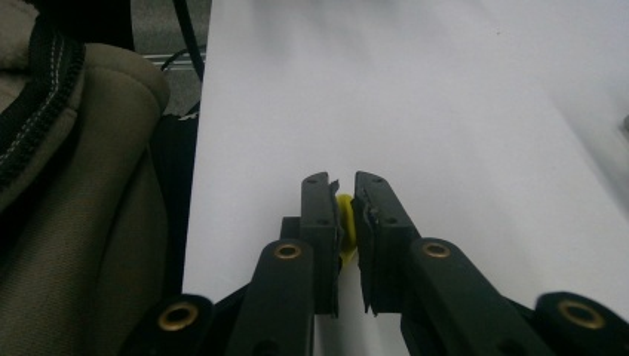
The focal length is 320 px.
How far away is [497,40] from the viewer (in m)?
0.180

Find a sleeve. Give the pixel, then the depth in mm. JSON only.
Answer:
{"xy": [66, 184], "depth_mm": 116}

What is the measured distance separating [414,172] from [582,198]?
0.067 m

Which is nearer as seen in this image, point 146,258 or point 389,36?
point 146,258

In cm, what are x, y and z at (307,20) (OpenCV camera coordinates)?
(-0.3, -9.0, 18.3)

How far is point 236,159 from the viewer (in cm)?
13.1

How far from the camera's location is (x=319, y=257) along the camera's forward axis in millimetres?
73

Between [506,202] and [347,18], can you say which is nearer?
[506,202]

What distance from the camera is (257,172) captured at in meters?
0.128

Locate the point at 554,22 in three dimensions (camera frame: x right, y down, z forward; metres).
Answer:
(0.143, -0.093, 0.191)

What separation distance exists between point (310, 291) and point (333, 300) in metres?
0.019

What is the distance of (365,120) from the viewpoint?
0.145m

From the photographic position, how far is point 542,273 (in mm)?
110

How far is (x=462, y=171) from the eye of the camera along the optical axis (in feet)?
0.433

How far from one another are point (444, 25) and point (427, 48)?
25mm

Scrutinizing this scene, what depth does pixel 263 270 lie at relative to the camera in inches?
2.45

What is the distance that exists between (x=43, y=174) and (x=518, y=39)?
0.237 metres
